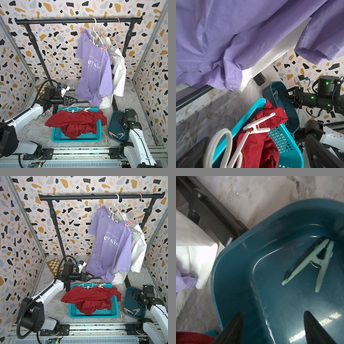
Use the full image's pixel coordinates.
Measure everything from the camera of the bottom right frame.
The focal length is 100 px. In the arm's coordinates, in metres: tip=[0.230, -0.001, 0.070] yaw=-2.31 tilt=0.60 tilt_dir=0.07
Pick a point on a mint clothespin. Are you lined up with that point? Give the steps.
Mint clothespin: at (308, 260)
Where the gripper would land, going straight down: (291, 294)
Error right in the picture ~ 0.023 m
Error up in the picture ~ 0.048 m
Picture right, in the arm's axes = (cos(yaw), sin(yaw)) = (cos(-2.31), sin(-2.31)) = (-0.674, -0.739)
Picture up, in the arm's axes = (-sin(yaw), cos(yaw)) = (0.739, -0.674)
Move = error right * picture right + error up * picture up = 0.023 * (-0.674, -0.739) + 0.048 * (0.739, -0.674) = (0.020, -0.049) m
New position = tip + move = (0.230, -0.001) + (0.020, -0.049) = (0.250, -0.050) m
Distance to move = sqrt(0.020**2 + (-0.049)**2) = 0.053 m
Lined up (within 0.02 m)? 0.053 >= 0.02, so no
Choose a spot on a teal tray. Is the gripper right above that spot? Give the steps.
Teal tray: at (241, 257)
Where the gripper would land, going straight down: (291, 294)
Error right in the picture ~ -0.057 m
Error up in the picture ~ 0.051 m
Picture right, in the arm's axes = (cos(yaw), sin(yaw)) = (cos(-2.31), sin(-2.31)) = (-0.674, -0.739)
Picture up, in the arm's axes = (-sin(yaw), cos(yaw)) = (0.739, -0.674)
Move = error right * picture right + error up * picture up = -0.057 * (-0.674, -0.739) + 0.051 * (0.739, -0.674) = (0.076, 0.008) m
New position = tip + move = (0.230, -0.001) + (0.076, 0.008) = (0.306, 0.007) m
Distance to move = sqrt(0.076**2 + 0.008**2) = 0.076 m
Lined up (within 0.02 m)? 0.076 >= 0.02, so no
